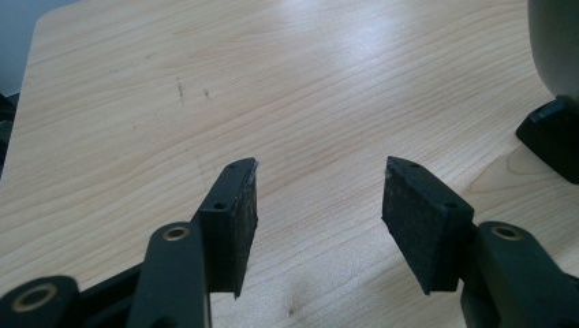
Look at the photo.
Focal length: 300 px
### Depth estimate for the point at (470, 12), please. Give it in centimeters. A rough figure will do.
26 cm

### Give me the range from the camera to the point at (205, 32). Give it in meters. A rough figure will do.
0.30 m

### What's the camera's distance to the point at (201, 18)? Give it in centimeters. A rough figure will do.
32 cm

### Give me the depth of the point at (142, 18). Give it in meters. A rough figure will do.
0.34 m

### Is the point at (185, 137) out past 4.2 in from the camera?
yes

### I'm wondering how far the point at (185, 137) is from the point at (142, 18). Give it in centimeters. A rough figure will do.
22 cm

